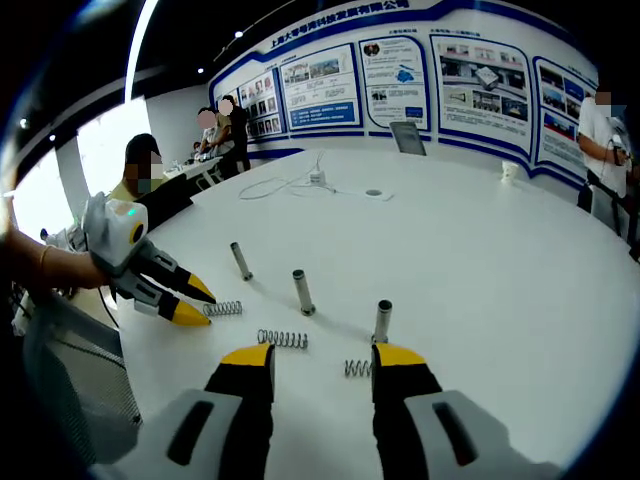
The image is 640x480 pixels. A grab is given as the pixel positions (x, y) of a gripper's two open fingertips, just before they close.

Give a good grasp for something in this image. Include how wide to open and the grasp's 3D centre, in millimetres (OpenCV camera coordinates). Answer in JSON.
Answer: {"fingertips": [[287, 302], [319, 288]], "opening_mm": 37, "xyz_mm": [-21, 49, 214]}

